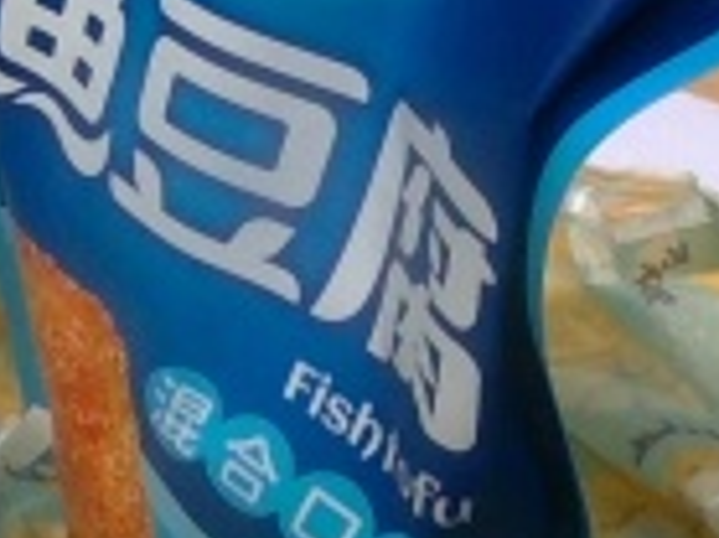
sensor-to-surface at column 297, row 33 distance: 0.146 m
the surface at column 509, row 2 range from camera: 0.121 m
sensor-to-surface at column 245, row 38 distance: 0.151 m
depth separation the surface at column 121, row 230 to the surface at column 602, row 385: 0.103 m
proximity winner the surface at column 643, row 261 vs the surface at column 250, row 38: The surface at column 250, row 38
